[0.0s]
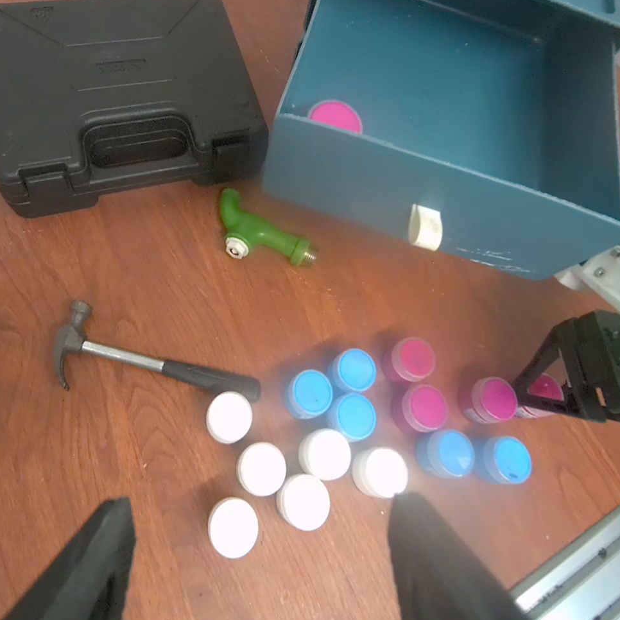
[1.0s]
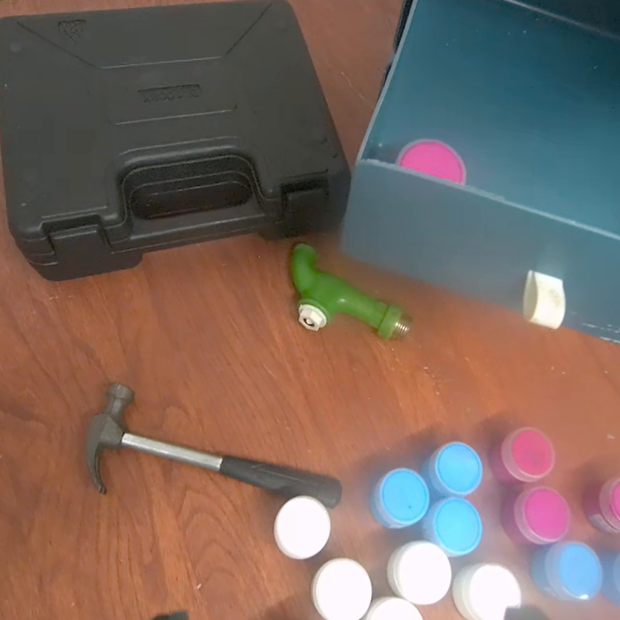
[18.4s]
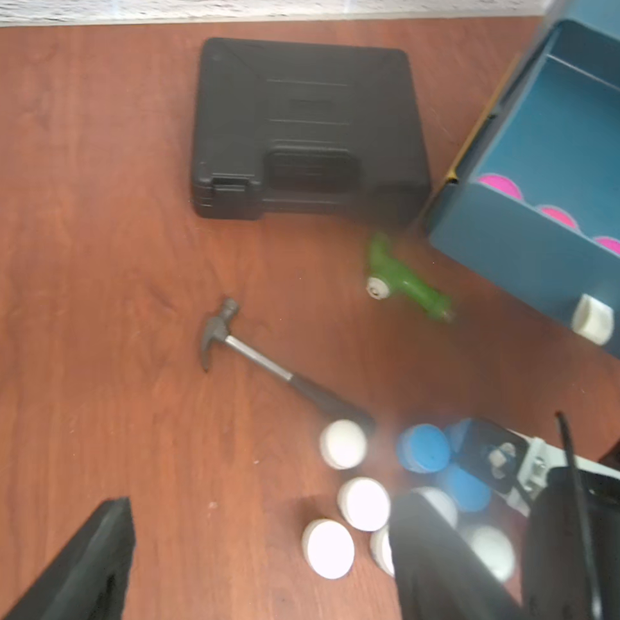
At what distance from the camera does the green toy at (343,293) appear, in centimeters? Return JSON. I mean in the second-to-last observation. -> {"answer_cm": 39.0}
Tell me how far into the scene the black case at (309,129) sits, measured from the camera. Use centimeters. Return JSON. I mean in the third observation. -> {"answer_cm": 42.3}
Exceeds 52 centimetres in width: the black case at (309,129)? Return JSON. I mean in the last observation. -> {"answer": false}
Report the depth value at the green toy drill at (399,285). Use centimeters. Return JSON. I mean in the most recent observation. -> {"answer_cm": 41.5}
